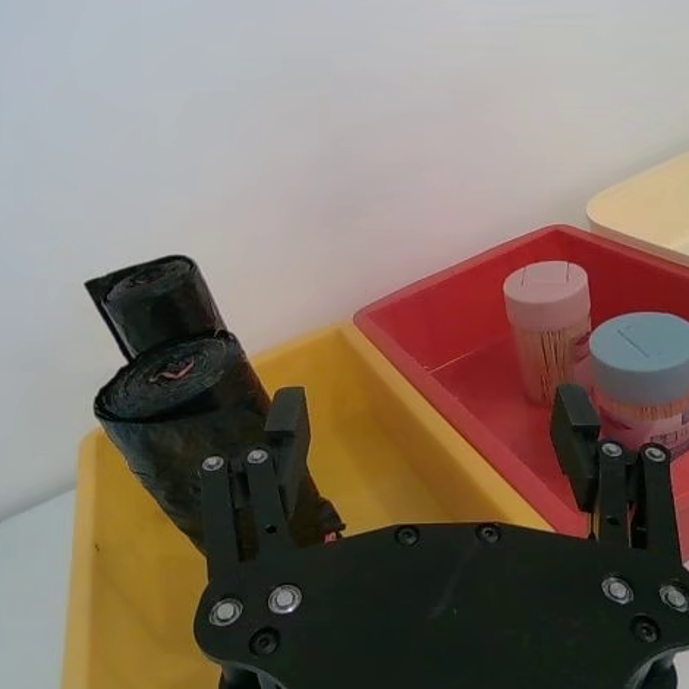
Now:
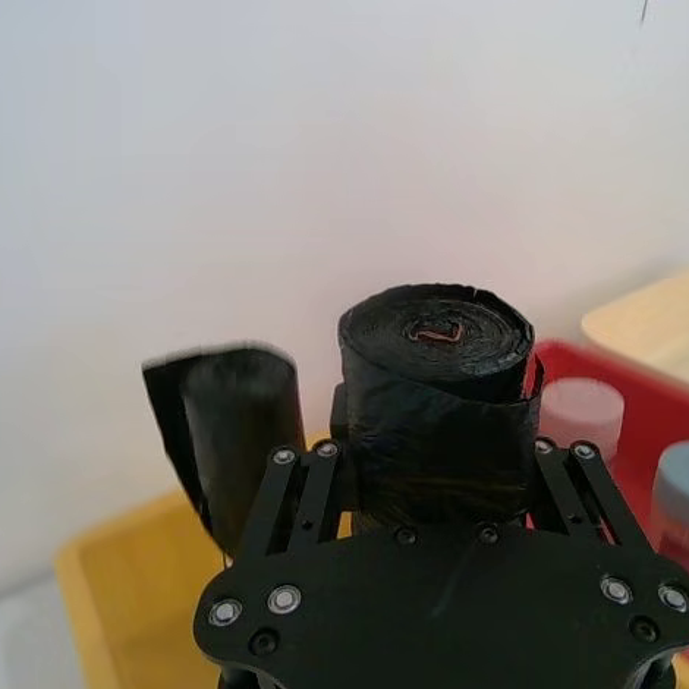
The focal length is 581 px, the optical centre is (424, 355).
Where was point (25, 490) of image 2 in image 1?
[87, 399]
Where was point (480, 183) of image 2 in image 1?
[468, 70]
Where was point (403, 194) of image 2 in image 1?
[380, 96]
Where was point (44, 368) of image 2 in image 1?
[76, 299]
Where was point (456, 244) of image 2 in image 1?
[452, 139]
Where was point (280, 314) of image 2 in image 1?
[275, 231]
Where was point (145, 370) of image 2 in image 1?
[88, 285]
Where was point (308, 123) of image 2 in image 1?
[261, 42]
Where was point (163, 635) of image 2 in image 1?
hidden
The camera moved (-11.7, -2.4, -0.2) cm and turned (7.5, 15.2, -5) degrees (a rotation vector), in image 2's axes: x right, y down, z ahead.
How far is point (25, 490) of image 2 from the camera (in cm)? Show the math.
Match in image 1: (87, 399)
Lens distortion: small
With the camera's turn undone = (87, 399) rotated by (-7.5, -15.2, 5) degrees = (-180, 451)
Parallax in x = -180 − 25 = -205 px
Pixels from centre = -180 − 424 = -604 px
Depth = (focal length × move right − pixels from centre × move ahead) ÷ parallax = (581 × (-11.7) − (-604) × (-0.2)) ÷ (-205) = (-6797.7 − 120.8) ÷ (-205) = -6918.5 ÷ (-205) = 33.7 cm
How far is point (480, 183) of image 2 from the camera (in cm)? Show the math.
Match in image 1: (468, 70)
Lens distortion: small
With the camera's turn undone = (468, 70) rotated by (-7.5, -15.2, 5) degrees = (335, 155)
Parallax in x = 335 − 480 = -145 px
Pixels from centre = 335 − 424 = -89 px
Depth = (focal length × move right − pixels from centre × move ahead) ÷ parallax = (581 × (-11.7) − (-89) × (-0.2)) ÷ (-145) = (-6797.7 − 17.8) ÷ (-145) = -6815.5 ÷ (-145) = 47.0 cm
